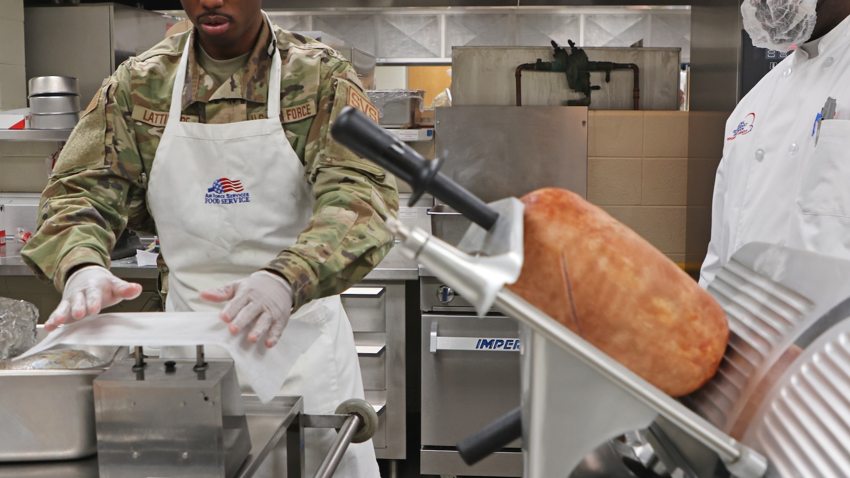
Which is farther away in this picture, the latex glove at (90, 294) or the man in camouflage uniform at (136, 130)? the man in camouflage uniform
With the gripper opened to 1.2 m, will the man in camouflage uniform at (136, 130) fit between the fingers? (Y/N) Y
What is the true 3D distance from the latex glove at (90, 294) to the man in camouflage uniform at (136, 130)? about 0.4 m
